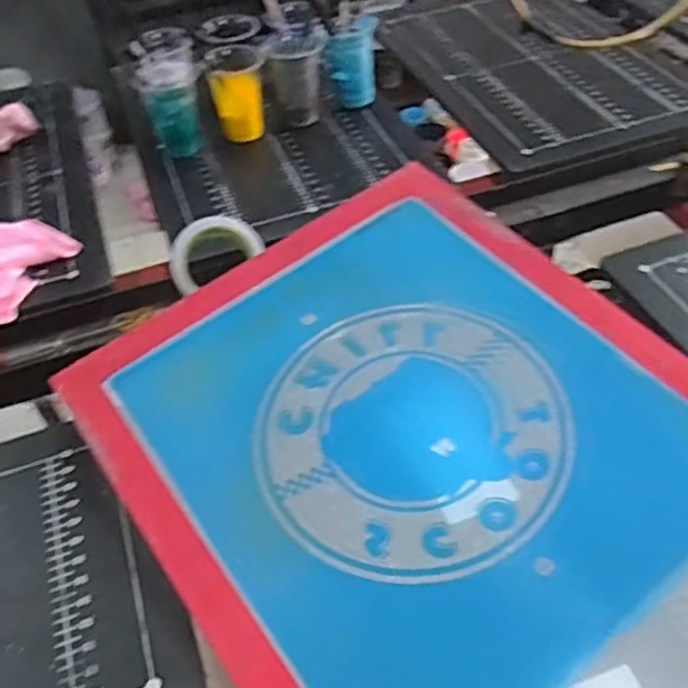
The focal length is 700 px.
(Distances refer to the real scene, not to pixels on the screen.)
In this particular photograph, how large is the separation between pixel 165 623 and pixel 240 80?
77.4cm

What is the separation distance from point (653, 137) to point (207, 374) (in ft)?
2.406

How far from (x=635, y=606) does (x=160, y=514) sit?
1.252 feet

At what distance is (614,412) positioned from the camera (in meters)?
0.603

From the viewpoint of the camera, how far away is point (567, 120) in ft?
3.601

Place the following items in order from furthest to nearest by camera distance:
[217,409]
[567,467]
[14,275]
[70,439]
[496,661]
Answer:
1. [14,275]
2. [70,439]
3. [217,409]
4. [567,467]
5. [496,661]

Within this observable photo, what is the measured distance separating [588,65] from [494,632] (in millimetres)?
1032

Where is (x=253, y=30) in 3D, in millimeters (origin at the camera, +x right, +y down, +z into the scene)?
(-145, -505, 1136)

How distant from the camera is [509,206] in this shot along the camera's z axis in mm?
938

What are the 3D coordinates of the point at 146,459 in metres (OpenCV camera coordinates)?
(-0.179, 0.105, 0.635)

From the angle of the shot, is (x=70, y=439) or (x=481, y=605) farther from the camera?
(x=70, y=439)

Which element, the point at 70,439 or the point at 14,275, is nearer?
the point at 70,439

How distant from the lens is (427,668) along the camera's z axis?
0.511m

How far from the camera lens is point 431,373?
65.9cm

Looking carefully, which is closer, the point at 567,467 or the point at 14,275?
the point at 567,467

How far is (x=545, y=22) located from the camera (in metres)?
1.378

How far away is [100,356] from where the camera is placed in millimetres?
716

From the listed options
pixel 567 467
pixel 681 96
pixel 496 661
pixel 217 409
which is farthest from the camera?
pixel 681 96

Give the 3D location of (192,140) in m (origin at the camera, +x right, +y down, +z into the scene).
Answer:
(-0.228, -0.305, 1.058)

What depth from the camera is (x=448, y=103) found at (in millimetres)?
1178

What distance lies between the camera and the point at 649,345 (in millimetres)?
661

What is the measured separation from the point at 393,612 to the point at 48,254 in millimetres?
661

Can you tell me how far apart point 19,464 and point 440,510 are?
42.7cm
